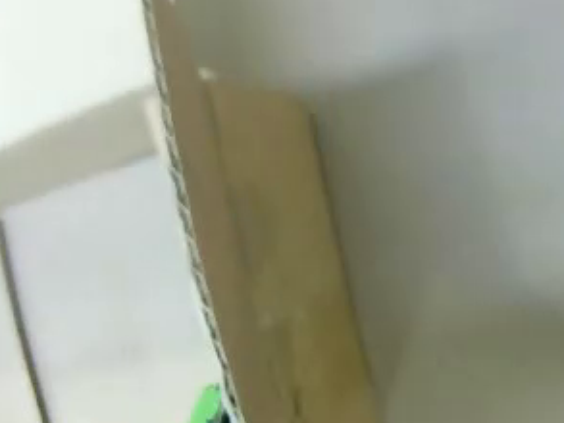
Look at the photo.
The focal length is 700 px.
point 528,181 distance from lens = 31 cm
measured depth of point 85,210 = 41 cm
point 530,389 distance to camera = 31 cm
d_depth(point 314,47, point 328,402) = 7 cm
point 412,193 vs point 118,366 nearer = point 412,193
